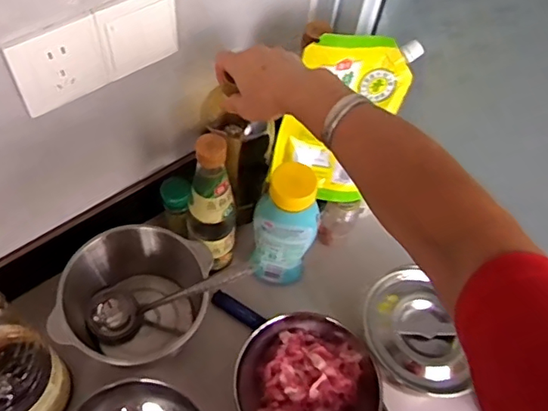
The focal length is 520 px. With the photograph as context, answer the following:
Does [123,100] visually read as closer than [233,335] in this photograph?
Yes

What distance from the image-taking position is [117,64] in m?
0.521

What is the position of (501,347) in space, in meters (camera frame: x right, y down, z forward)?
(0.134, 0.084, 0.318)

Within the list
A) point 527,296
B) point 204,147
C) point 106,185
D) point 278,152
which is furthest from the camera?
point 278,152

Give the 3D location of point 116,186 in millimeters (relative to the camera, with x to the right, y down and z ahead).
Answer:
(-189, -22, 620)

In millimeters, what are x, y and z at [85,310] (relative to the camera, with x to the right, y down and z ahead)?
(-241, 135, 660)

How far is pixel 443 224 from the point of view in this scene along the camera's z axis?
1.184 feet

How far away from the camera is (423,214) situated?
0.371 metres

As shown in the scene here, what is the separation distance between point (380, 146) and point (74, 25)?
0.956 ft

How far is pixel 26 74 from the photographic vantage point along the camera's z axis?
0.462 metres

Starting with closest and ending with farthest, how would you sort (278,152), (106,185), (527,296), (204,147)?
(527,296) < (204,147) < (106,185) < (278,152)

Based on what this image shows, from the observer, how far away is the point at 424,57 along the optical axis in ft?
2.074

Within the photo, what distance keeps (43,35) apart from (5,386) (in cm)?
33.0

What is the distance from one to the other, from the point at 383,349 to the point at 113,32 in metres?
0.460

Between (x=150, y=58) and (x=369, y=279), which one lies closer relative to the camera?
(x=150, y=58)

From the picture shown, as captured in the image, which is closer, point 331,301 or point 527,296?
point 527,296

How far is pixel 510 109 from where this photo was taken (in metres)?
0.585

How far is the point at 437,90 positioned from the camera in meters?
0.639

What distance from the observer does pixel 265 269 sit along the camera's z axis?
716mm

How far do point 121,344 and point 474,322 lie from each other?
49.7 centimetres

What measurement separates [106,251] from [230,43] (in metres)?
0.293

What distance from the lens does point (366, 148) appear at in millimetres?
403

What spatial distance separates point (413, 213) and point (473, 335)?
93 mm
